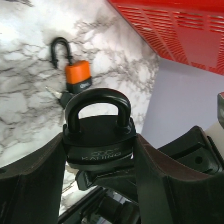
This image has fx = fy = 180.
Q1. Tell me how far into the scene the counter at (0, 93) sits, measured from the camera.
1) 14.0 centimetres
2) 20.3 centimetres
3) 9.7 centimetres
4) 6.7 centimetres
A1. 2)

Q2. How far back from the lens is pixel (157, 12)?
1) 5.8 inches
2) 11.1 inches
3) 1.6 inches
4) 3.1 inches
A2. 2)

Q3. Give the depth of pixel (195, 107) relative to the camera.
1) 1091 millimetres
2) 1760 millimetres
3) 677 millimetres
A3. 3)

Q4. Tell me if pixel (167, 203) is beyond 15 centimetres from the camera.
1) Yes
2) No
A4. 2)

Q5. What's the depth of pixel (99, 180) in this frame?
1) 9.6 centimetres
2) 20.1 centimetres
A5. 2)

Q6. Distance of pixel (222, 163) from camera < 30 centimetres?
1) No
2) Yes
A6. 2)

